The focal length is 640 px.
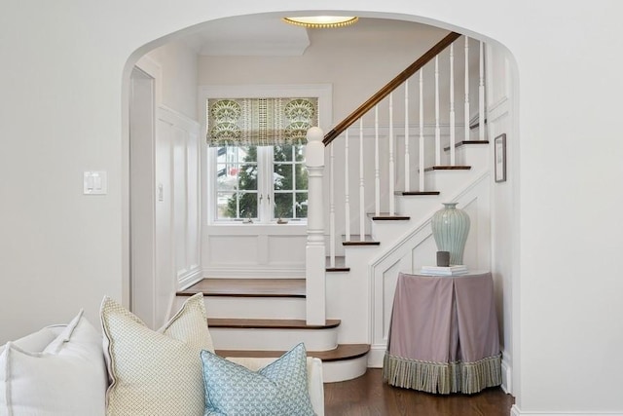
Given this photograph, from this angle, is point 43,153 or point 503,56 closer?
point 43,153

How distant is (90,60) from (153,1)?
1.45ft

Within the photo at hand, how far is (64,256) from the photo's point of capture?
323 cm

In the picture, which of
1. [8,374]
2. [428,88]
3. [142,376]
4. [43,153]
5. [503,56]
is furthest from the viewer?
[428,88]

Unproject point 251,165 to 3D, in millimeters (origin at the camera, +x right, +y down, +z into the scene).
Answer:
(-584, -418, 6199)

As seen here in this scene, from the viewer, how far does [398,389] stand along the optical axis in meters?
4.14

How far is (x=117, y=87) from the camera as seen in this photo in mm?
3232

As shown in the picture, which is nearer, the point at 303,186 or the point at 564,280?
the point at 564,280

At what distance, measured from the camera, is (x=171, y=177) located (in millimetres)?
4938

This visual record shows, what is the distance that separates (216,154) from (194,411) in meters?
4.41

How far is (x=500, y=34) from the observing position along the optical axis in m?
3.25

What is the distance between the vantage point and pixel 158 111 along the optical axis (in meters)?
4.54

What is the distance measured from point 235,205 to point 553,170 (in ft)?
11.7

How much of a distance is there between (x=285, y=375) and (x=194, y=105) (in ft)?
13.9

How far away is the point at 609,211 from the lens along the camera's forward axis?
129 inches

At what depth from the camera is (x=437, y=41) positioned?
5895mm

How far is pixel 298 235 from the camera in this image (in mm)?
6051

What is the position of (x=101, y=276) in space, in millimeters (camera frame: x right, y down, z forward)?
(-1069, 347, 3240)

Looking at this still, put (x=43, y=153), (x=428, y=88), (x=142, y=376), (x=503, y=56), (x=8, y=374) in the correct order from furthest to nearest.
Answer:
(x=428, y=88) > (x=503, y=56) > (x=43, y=153) > (x=142, y=376) > (x=8, y=374)

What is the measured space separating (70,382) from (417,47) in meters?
4.92

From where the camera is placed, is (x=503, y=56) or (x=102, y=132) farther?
(x=503, y=56)

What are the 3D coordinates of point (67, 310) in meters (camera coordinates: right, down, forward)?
(-1.24, 0.52, 3.24)

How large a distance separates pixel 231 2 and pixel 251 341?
94.7 inches
